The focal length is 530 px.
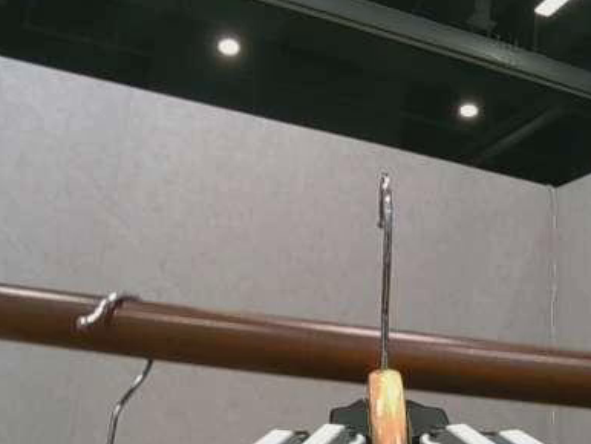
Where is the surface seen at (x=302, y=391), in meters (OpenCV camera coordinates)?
(0.025, 0.538, 1.658)

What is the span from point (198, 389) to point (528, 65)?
10.571ft

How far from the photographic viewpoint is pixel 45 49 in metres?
3.81

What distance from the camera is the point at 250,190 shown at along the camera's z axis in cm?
180.6

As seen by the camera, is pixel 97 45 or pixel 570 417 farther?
pixel 97 45

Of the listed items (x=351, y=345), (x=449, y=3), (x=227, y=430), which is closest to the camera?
(x=351, y=345)

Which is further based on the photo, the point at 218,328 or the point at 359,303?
the point at 359,303

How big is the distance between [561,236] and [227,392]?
1372 millimetres

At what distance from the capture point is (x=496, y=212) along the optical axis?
1.96 m

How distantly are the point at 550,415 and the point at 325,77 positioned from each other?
2.99 m

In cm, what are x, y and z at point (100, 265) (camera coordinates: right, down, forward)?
(-58.0, 13.5, 166.8)

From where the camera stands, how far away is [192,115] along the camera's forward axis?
1.80m

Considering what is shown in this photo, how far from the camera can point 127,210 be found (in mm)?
1714

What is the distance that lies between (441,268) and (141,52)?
9.588 ft

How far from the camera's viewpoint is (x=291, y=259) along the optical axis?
1.79 meters

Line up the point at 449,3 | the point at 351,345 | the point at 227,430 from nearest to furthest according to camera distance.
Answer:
the point at 351,345 < the point at 227,430 < the point at 449,3

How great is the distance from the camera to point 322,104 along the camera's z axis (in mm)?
3979

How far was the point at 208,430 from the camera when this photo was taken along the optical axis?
64.78 inches

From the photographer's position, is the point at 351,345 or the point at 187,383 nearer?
the point at 351,345

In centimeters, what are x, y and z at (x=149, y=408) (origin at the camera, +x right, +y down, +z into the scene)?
(-43.6, 56.4, 162.1)

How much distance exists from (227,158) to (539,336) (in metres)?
1.32

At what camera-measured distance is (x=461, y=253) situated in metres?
1.90

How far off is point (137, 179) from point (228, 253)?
363 mm
